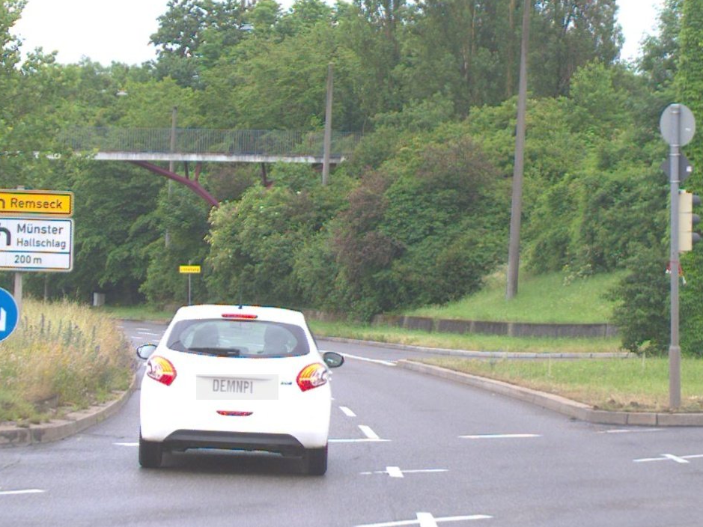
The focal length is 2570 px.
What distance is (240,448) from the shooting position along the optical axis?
21.4 meters

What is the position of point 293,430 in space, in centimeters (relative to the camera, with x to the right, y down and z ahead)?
(-49, 138, 2140)

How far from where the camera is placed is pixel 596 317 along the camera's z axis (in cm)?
7437

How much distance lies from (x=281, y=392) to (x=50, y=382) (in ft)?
23.4

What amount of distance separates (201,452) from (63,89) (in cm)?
4597

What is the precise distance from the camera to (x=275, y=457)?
22.1 m

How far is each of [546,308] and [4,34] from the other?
72.0 ft

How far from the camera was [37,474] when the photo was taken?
69.1 feet

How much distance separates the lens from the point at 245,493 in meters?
20.8

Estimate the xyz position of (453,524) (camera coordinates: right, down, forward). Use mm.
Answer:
(724, 1844, 18255)

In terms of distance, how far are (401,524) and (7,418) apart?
8.01 m

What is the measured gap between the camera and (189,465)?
76.5 ft

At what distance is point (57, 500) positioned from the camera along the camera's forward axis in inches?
747

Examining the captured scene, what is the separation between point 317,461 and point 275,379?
929 mm

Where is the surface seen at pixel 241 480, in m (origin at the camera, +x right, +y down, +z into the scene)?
(-0.93, 1.81, 21.53)

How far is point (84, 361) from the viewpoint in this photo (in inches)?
1230

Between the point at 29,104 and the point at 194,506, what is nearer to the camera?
the point at 194,506

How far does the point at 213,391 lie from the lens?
21491mm

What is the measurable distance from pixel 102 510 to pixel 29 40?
160 ft
